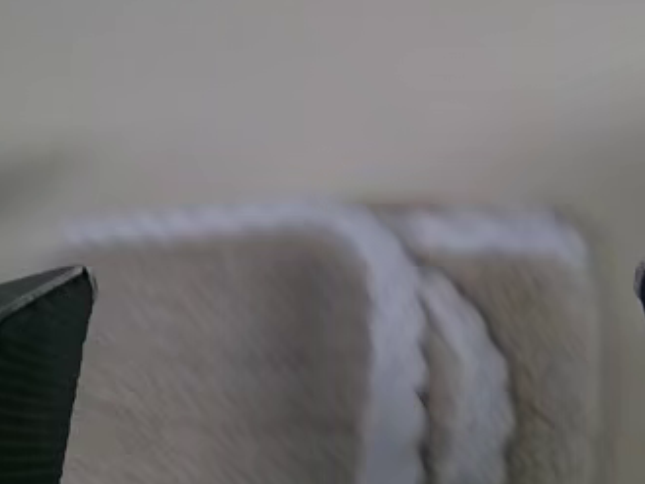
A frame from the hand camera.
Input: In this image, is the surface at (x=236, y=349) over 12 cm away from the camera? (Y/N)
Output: Y
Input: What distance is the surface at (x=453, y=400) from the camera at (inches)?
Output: 6.3 in
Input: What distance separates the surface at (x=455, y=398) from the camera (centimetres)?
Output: 16.0 cm
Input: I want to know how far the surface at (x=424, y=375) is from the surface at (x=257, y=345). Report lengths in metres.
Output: 0.044 m
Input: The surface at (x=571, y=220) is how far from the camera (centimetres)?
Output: 17.4 cm
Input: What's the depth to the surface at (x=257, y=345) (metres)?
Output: 0.190 m
